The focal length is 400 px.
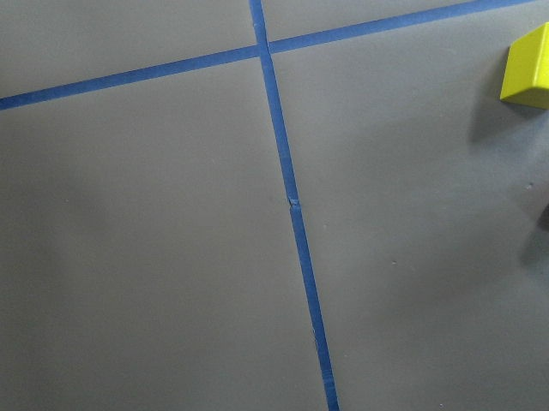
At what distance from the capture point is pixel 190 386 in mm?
362

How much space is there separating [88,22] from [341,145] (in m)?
0.239

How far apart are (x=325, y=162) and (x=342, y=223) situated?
55 mm

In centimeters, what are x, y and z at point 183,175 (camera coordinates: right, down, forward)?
(-8.0, -2.8, 34.6)

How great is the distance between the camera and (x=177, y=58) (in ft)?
1.110

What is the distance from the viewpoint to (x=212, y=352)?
359 millimetres

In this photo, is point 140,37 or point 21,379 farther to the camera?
point 21,379

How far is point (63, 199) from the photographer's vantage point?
34.8cm

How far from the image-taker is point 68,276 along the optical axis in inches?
13.93

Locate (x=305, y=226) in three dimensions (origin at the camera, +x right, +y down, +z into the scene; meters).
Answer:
(0.027, 0.016, 0.350)

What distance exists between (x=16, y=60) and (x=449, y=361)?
463 mm

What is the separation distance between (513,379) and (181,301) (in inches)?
12.17

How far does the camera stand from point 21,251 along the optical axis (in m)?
0.352

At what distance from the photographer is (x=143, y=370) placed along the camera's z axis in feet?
1.184

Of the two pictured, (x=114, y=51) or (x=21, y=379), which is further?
(x=21, y=379)

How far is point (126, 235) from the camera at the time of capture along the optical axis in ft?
1.151

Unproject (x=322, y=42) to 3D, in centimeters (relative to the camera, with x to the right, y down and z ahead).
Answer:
(4.1, -14.0, 33.7)

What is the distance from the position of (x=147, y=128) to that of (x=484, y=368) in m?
0.368

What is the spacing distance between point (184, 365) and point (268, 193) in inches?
6.84

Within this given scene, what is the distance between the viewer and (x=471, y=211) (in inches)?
13.73
